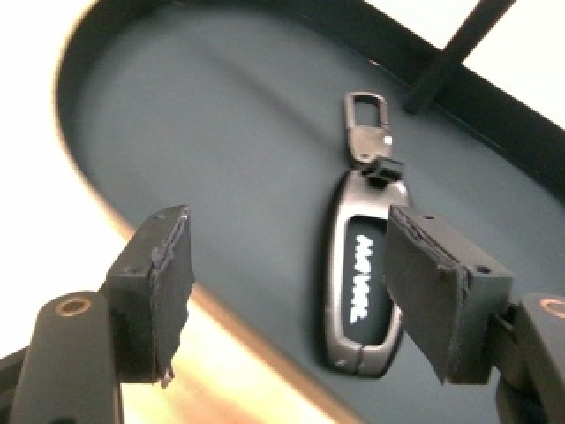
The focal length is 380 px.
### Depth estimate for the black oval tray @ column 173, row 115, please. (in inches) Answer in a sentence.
The range from the camera to the black oval tray @ column 173, row 115 is 7.6 inches.

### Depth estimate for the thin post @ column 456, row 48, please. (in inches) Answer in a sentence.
The range from the camera to the thin post @ column 456, row 48 is 6.6 inches.

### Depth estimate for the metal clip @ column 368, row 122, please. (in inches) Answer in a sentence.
The range from the camera to the metal clip @ column 368, row 122 is 8.0 inches.

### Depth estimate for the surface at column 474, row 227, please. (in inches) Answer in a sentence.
The range from the camera to the surface at column 474, row 227 is 7.6 inches.

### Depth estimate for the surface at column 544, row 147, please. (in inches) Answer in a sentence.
The range from the camera to the surface at column 544, row 147 is 7.5 inches.

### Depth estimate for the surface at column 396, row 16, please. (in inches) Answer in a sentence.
The range from the camera to the surface at column 396, row 16 is 9.1 inches.

